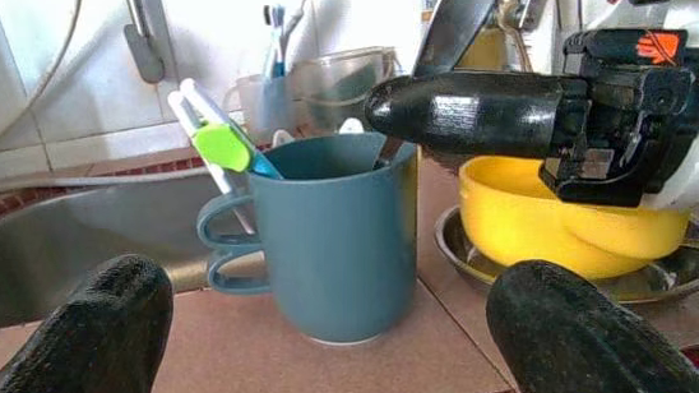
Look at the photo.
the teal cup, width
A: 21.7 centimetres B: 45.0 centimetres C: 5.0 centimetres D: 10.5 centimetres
D
